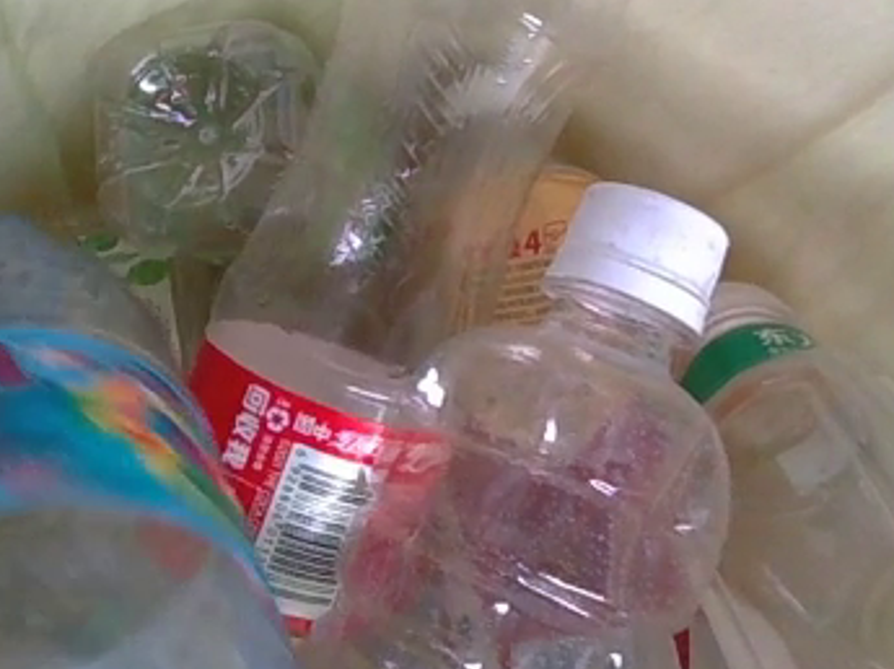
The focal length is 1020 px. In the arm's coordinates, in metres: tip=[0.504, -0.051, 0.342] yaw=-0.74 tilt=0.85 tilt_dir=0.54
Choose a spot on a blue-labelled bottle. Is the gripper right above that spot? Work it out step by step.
Blue-labelled bottle: pixel (40, 457)
Going straight down, the gripper lands at: (242, 564)
Error right in the picture ≈ -0.038 m
Error up in the picture ≈ 0.013 m
Picture right, in the arm's axes = (cos(yaw), sin(yaw)) = (cos(-0.74), sin(-0.74)) = (0.738, -0.674)
Picture up, in the arm's axes = (-sin(yaw), cos(yaw)) = (0.674, 0.738)
Move = error right × picture right + error up × picture up = -0.038 × (0.738, -0.674) + 0.013 × (0.674, 0.738) = (-0.019, 0.035) m
New position = tip + move = (0.504, -0.051) + (-0.019, 0.035) = (0.485, -0.016) m
Length of the move = √((-0.019)² + 0.035²) = 0.040 m
Lined up (within 0.02 m)? 0.040 ≥ 0.02, so no
